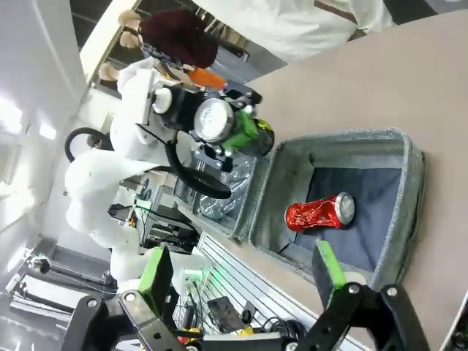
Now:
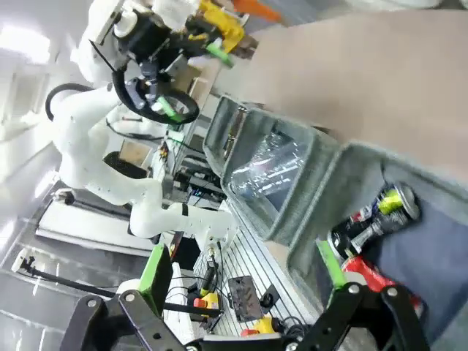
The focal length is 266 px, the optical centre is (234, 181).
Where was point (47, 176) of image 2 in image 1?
[19, 252]
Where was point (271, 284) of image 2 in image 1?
[246, 301]
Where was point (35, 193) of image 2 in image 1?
[8, 266]
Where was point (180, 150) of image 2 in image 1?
[149, 217]
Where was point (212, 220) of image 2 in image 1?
[186, 261]
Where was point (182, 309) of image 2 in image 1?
hidden
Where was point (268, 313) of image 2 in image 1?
[249, 326]
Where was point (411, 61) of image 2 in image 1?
[323, 86]
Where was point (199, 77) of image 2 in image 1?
hidden
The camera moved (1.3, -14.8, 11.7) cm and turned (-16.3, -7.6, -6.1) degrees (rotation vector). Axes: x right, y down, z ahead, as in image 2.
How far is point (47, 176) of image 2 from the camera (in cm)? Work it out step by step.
In image 1: (19, 252)
Lens distortion: too large to triangulate
Depth ≈ 392.6 cm
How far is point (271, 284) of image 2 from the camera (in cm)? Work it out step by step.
In image 1: (246, 301)
Lens distortion: too large to triangulate
Depth ≈ 73.8 cm
